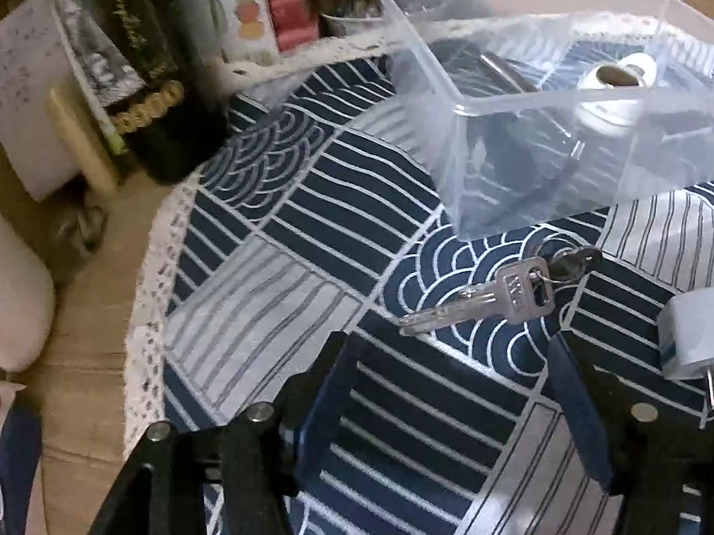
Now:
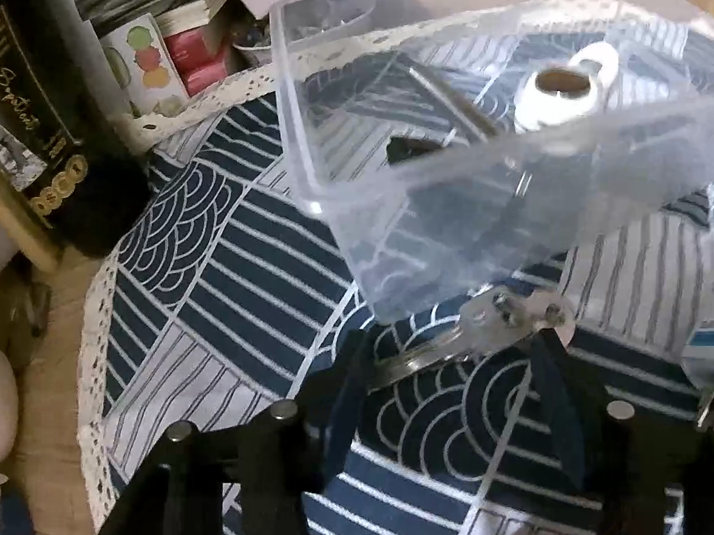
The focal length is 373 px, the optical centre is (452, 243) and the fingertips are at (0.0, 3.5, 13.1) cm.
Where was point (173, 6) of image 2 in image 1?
out of view
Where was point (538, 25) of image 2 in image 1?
[587, 33]
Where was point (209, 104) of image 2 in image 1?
[299, 60]
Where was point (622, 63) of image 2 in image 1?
[658, 74]
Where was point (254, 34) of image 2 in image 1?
[344, 8]
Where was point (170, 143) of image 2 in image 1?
[256, 90]
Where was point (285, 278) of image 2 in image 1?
[378, 199]
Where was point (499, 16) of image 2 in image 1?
[555, 21]
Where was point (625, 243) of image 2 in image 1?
[655, 208]
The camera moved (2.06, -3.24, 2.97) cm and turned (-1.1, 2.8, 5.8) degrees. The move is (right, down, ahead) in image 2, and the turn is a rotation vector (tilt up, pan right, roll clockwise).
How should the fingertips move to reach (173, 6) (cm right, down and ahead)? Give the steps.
In image 1: out of view, so can't triangulate
Estimated depth: about 13.4 cm
Right of the camera: about -16.0 cm
Down from the camera: about -13.6 cm
Offset = (right, down, depth) - fingertips = (-16.0, -13.6, 13.4) - (0.0, 3.5, 13.1) = (-16.0, -17.1, 0.3) cm
Between the fingers? no
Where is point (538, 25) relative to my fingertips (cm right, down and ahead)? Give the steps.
In image 1: (587, 33)
Lens distortion: too large to triangulate
Estimated depth: about 25.2 cm
Right of the camera: about 6.8 cm
Down from the camera: about -17.2 cm
Offset = (right, down, depth) - fingertips = (6.8, -17.2, 25.2) - (0.0, 3.5, 13.1) = (6.8, -20.7, 12.1) cm
Between the fingers? no
